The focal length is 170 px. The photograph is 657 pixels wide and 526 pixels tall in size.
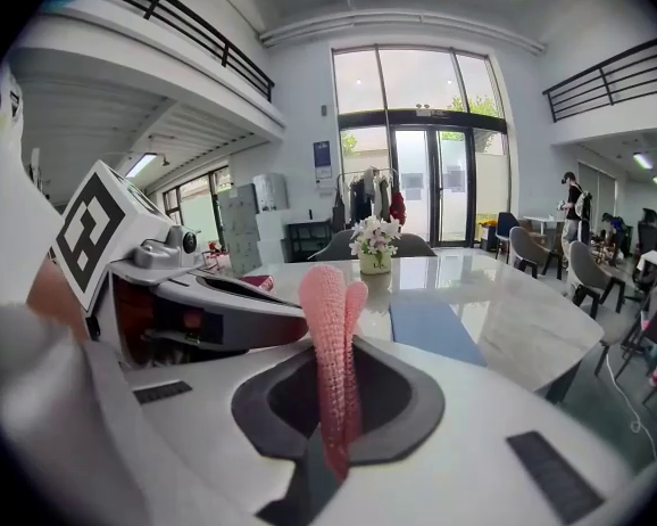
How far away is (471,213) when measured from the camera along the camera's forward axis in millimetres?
2594

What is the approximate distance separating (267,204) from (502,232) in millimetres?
4057

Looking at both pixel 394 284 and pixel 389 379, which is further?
pixel 394 284

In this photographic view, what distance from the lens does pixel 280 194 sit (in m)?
2.994

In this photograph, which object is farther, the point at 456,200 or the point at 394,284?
the point at 456,200

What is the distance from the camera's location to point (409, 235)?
95.7 cm

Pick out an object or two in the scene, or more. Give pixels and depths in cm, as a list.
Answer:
- pink cloth (325,303): 9.8 cm

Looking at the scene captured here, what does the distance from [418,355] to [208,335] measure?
0.363ft

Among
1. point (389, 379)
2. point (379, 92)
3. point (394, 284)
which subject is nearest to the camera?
point (389, 379)

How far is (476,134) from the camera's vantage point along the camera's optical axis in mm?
2113

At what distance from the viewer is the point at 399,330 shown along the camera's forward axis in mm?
325

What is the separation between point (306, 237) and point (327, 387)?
3.168 meters

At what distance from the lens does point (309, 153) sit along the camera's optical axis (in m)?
2.817

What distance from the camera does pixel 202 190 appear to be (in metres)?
3.697

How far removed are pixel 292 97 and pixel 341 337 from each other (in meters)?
4.103

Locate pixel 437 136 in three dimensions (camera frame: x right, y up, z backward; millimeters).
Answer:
(2031, 2411, -2389)

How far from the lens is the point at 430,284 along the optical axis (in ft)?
1.617

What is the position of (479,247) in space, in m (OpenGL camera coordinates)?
(2.972, 0.265, -2.663)
